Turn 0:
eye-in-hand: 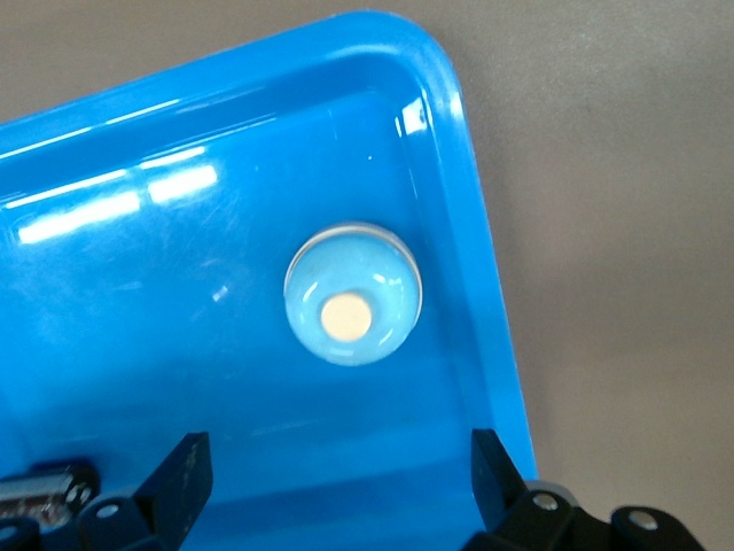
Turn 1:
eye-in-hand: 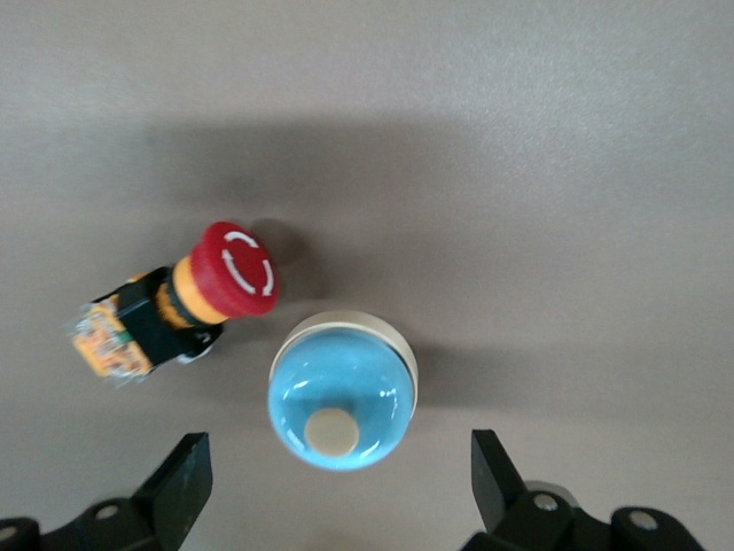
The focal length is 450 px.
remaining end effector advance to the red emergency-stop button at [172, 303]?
7 millimeters
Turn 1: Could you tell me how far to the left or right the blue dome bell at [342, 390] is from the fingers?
1 millimeter right
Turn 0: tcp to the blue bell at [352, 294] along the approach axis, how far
16 millimeters
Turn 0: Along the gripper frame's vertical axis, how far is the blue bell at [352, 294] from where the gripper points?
52 millimeters up
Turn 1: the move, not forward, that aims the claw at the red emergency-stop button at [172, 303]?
62 millimeters left; 50 millimeters up
